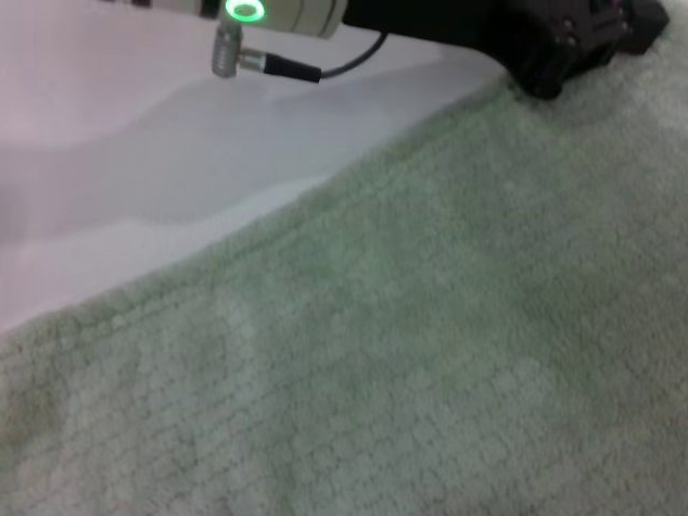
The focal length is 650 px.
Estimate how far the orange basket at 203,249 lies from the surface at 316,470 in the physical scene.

I can't tell, because I don't see any orange basket.

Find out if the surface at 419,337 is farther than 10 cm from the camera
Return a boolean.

True

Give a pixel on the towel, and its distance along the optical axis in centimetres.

409,356, 24.5 cm

